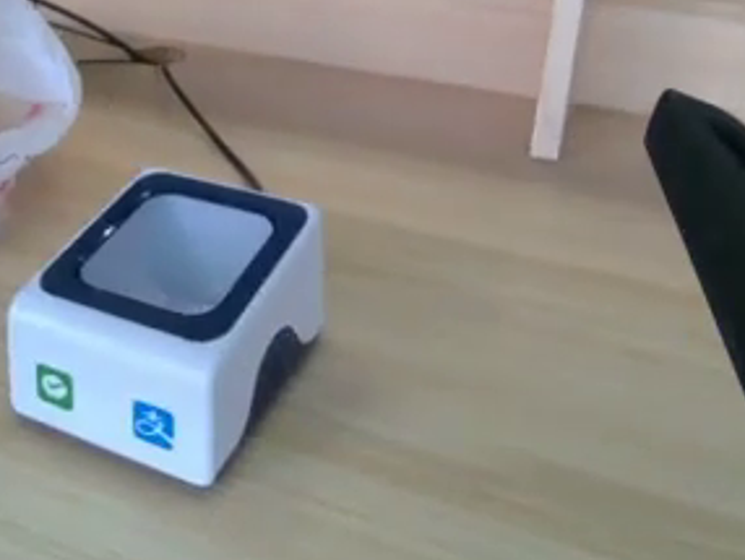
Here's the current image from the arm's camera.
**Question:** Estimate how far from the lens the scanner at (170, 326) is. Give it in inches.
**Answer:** 12.5 in, roughly.

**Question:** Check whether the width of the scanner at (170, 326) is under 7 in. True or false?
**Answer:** true

